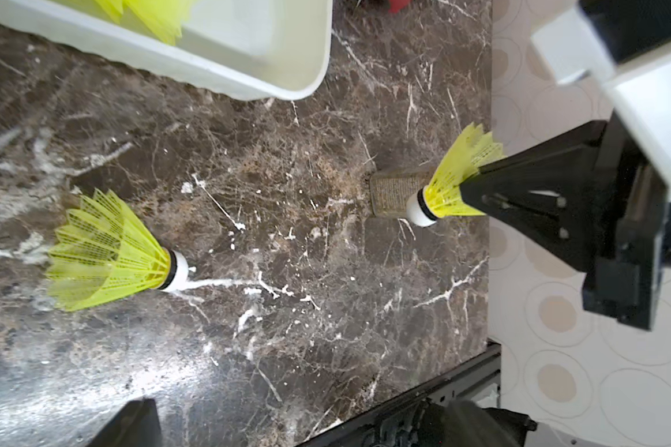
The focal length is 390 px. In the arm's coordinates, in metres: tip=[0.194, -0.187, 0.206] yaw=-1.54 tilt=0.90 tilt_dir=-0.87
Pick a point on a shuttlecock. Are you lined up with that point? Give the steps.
Shuttlecock: pixel (452, 187)
Where the gripper would land if lowered vertically: (86, 305)
Gap right in the picture ≈ 0.197 m
Gap up in the picture ≈ 0.063 m
Picture right, in the arm's axes = (cos(yaw), sin(yaw)) = (cos(-1.54), sin(-1.54)) = (0.031, -1.000)
Picture up, in the arm's axes = (-sin(yaw), cos(yaw)) = (1.000, 0.031)
Move = gap right * picture right + gap up * picture up = 0.197 * (0.031, -1.000) + 0.063 * (1.000, 0.031) = (0.069, -0.195) m
Target = tip + move = (0.194, -0.187) + (0.069, -0.195) = (0.263, -0.382) m
Distance to move = sqrt(0.069^2 + (-0.195)^2) = 0.207 m
Lined up (within 0.02 m)? 0.207 >= 0.02, so no
